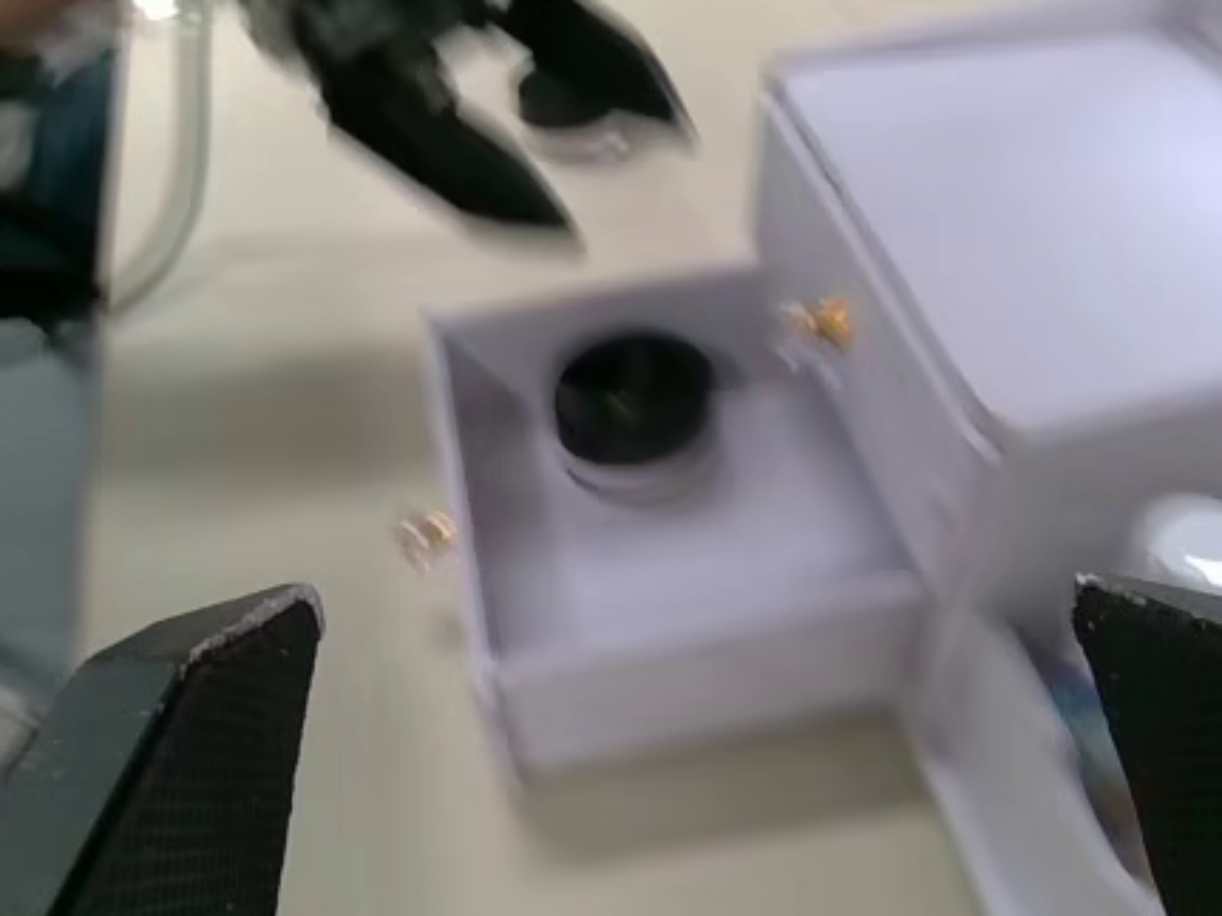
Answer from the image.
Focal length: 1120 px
(1) The white cap at (1195, 540) is the target. Which way does the black compact have to move in the image to reach it, right or left?
A. left B. right
Solution: B. right
(2) Is the black compact small enough across to fit between gripper fingers set to 30 millimetres?
A. Yes B. No
Solution: B. No
(3) To put the white cap at (1195, 540) at the black compact, which way in the frame must it move? Choose up or down.
A. down B. up
Solution: B. up
(4) For the black compact to end up at the drawer at (922, 455), does it shift right or left?
A. left B. right
Solution: B. right
(5) With respect to the camera, is the black compact moved farther or closer when it's brought to the white cap at (1195, 540)?
A. closer B. farther
Solution: A. closer
